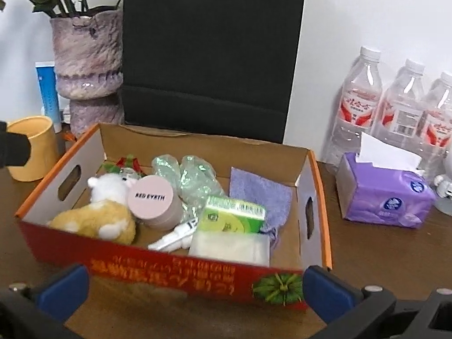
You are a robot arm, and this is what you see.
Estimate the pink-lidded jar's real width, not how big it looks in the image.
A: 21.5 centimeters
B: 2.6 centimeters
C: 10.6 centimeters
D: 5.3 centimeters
D
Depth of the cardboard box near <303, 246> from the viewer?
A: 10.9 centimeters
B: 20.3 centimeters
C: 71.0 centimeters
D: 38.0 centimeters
D
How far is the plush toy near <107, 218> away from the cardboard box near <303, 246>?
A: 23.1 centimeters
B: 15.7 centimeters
A
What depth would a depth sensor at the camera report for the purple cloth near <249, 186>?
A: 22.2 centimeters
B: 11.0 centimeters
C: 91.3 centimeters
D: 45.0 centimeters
D
